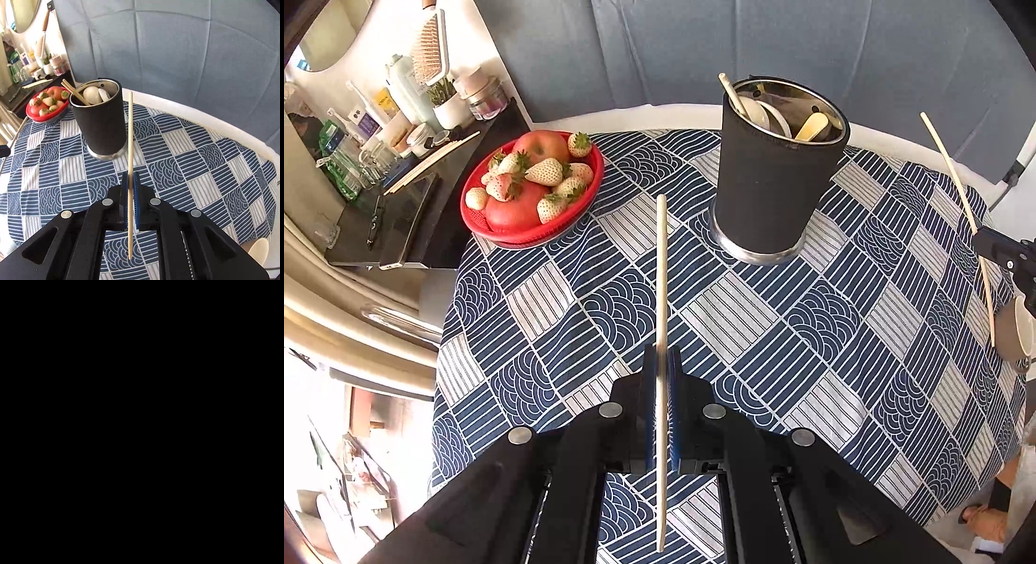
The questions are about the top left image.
In this photo, does the holder at (100, 120) lie less than 0.5 m from the point the shot was taken from? Format: JSON
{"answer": true}

depth of the spot at pixel (44, 210)
[m] Format: JSON
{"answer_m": 0.225}

Estimate the real-world distance between the spot at pixel (178, 73) and the holder at (100, 120). [m] Format: JSON
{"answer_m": 0.286}

